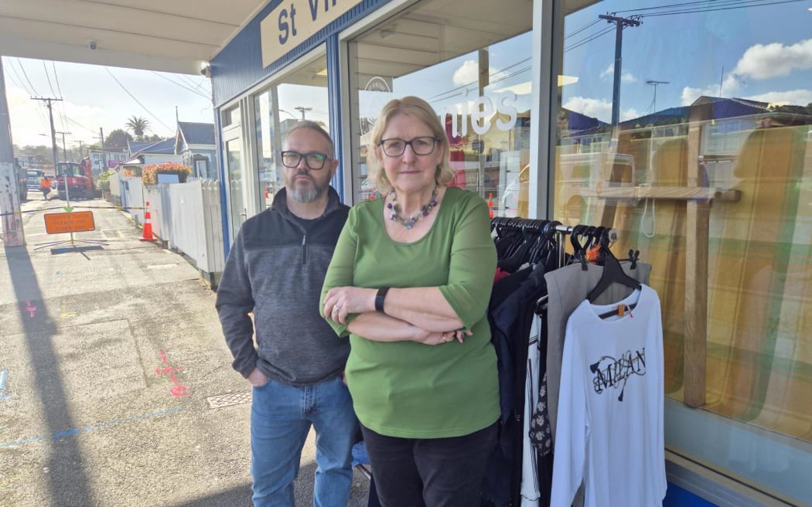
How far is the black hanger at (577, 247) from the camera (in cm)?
154.3
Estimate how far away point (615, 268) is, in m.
1.521
